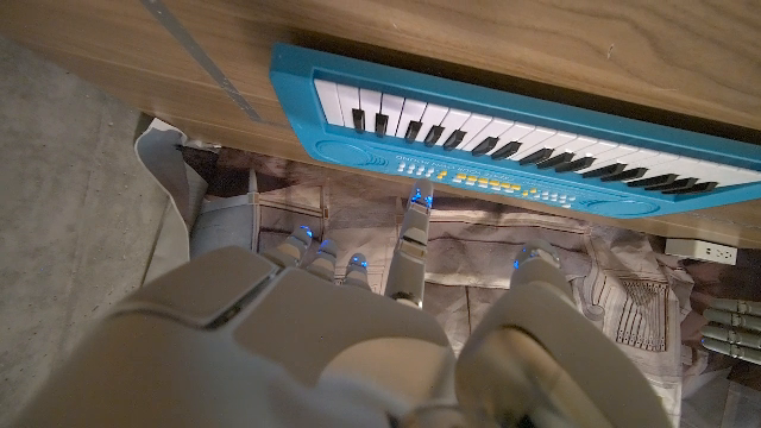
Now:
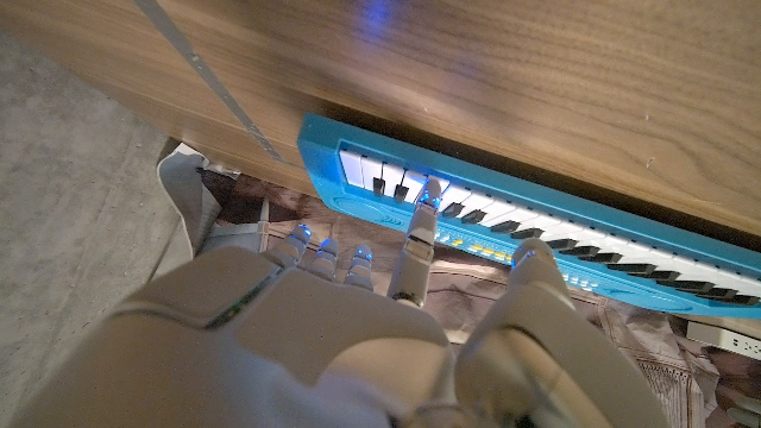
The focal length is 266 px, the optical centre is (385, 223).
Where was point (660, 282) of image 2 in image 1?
[630, 183]
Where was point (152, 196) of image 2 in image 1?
[136, 178]
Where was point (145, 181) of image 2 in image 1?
[125, 162]
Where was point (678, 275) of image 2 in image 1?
[645, 171]
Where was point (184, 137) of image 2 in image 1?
[157, 110]
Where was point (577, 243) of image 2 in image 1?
[553, 151]
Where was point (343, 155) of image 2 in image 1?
[318, 85]
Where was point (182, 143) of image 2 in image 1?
[156, 118]
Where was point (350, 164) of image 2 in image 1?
[327, 98]
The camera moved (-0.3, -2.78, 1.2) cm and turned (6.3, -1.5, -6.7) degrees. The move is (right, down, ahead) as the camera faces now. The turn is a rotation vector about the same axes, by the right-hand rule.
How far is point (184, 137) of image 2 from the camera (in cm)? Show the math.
Match in image 1: (157, 110)
Lens distortion: small, but non-square pixels can throw off triangulation
Depth ~ 43.7 cm
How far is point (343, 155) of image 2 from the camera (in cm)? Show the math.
Match in image 1: (318, 85)
Lens distortion: small, but non-square pixels can throw off triangulation
Depth ~ 18.2 cm
